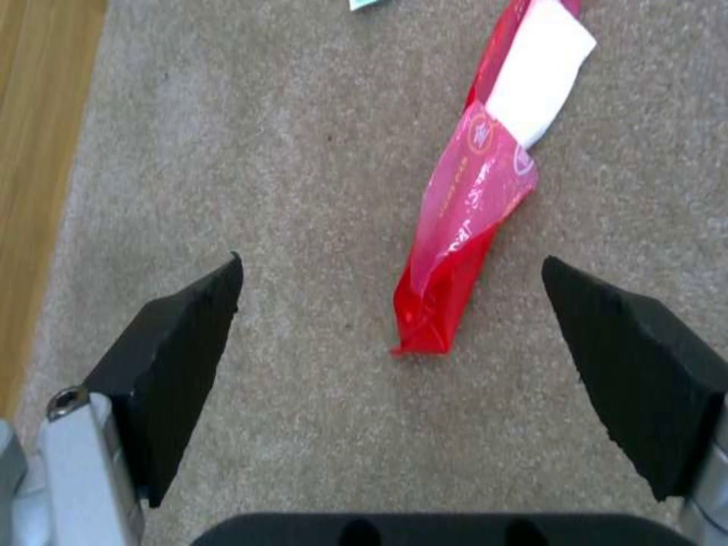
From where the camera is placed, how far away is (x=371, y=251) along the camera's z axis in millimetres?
283

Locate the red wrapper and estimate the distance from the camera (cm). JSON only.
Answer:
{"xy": [462, 227], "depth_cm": 21.3}

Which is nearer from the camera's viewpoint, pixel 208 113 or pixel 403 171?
pixel 403 171

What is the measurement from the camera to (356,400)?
269 millimetres

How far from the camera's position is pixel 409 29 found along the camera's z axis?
300 mm

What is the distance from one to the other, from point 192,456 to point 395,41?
0.319 m

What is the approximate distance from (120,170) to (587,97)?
0.475 metres

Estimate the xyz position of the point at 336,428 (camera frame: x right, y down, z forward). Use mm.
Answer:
(-22, 89, 272)

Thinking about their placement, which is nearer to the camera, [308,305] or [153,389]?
[153,389]

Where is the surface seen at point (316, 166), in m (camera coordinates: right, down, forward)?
(-0.042, -0.066, 0.315)

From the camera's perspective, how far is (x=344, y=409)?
0.272 m

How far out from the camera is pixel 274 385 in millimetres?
299

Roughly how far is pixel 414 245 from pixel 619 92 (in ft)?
0.511

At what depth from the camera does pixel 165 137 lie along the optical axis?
1.324 ft

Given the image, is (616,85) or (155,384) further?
(616,85)

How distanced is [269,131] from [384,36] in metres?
0.122

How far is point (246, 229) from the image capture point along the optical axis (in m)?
0.335

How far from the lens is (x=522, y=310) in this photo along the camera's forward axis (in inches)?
9.26
